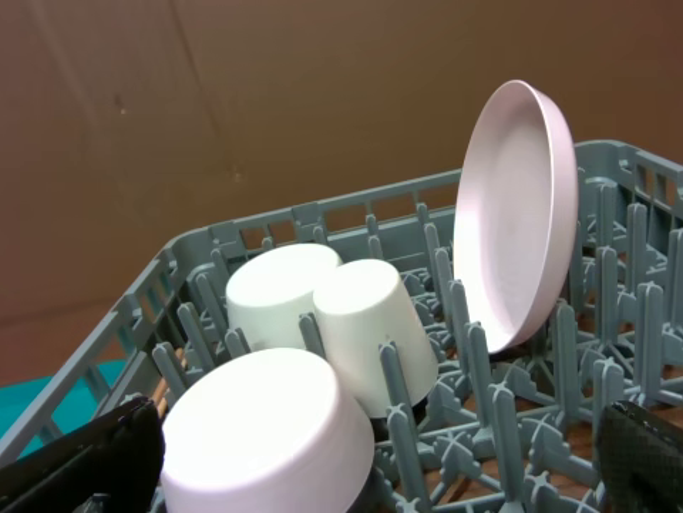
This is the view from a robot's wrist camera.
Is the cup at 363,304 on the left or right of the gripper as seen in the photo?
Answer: Left!
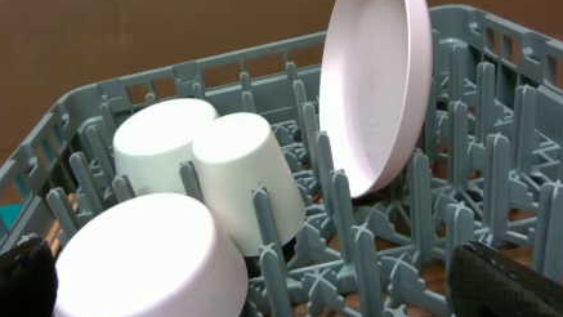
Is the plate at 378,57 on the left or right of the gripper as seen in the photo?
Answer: Right!
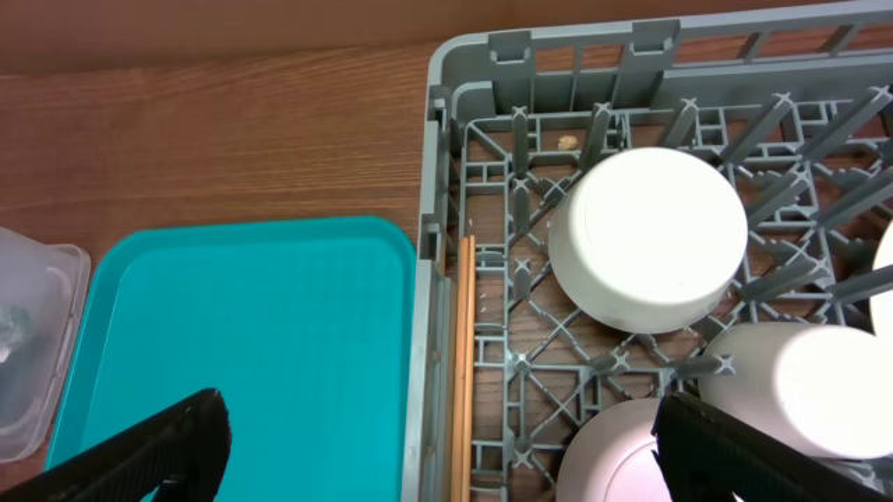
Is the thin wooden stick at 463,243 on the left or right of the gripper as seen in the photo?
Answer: Right!
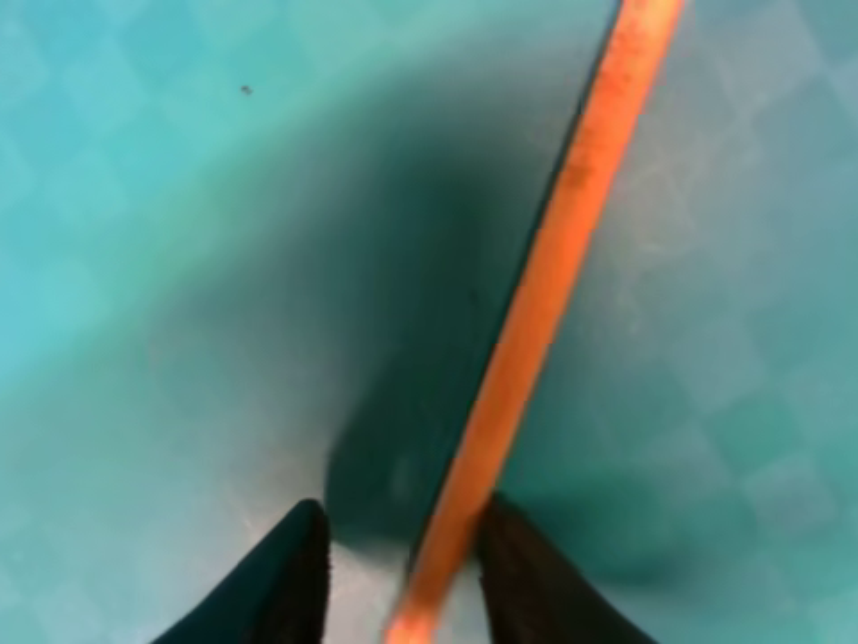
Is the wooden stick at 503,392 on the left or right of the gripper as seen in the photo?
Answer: Right!
